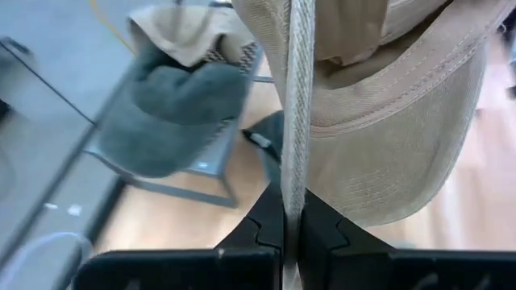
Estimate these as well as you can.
breadth of the grey hat seen at 178,101: 15 centimetres
